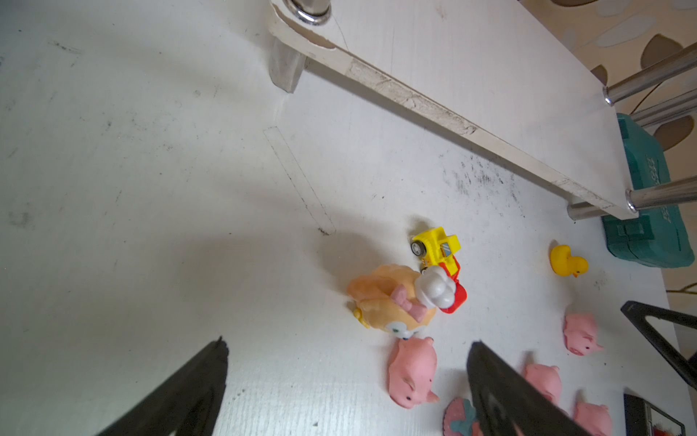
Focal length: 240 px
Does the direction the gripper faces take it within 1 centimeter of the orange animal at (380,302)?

nope

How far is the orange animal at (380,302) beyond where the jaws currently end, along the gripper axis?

4.5 centimeters

